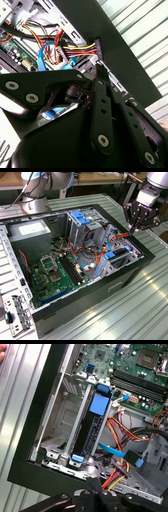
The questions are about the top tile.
- what is distance of pixel x=45, y=95 to the camera
A rough figure will do. Don't use digits.
- three inches
- what is distance of pixel x=10, y=106 to the camera
A rough figure will do. Don't use digits.
- three inches
- what is distance of pixel x=76, y=136 to the camera
A rough figure will do. Don't use digits.
- three inches
